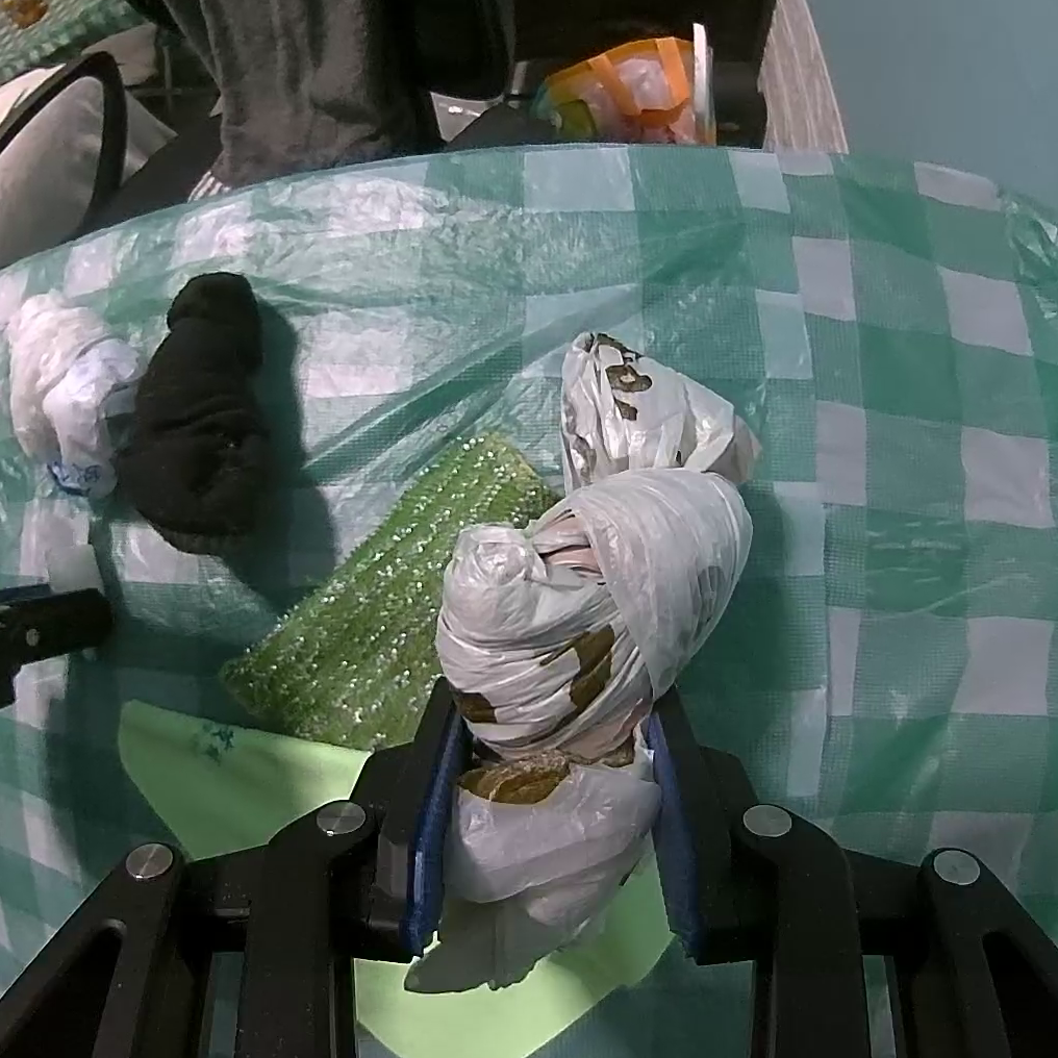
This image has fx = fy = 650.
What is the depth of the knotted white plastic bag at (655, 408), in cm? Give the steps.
Physical size ≈ 3.7 cm
Edge pixels: (563, 413), (731, 405)
Size in pixels = √((731 - 563)² + (413 - 405)²) = 168 px
Depth = focal length · physical size / size in pixels = 650 · 3.7 / 168 = 14.3 cm
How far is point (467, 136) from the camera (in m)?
0.28
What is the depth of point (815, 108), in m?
0.56
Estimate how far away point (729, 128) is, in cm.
79.1
